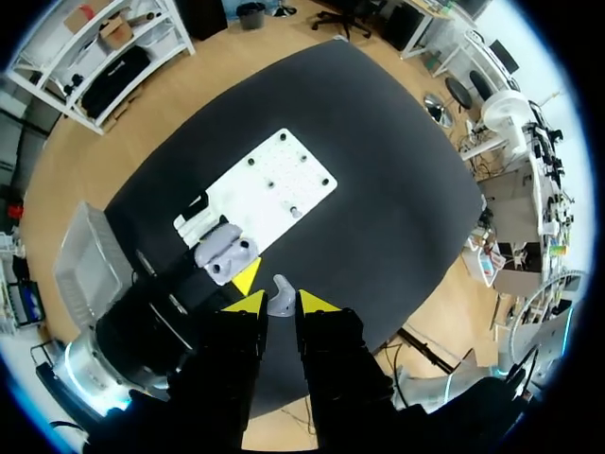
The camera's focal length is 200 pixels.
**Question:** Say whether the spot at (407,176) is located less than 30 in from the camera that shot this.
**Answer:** yes

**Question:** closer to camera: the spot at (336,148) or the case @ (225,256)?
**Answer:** the case @ (225,256)

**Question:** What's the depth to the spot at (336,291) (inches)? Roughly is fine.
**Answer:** approximately 14 in

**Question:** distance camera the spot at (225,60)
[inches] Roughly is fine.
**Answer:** approximately 46 in

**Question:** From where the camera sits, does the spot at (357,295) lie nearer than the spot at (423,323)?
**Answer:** yes

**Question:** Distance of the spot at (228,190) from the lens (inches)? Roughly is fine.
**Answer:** approximately 14 in

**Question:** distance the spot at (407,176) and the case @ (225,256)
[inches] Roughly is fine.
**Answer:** approximately 16 in

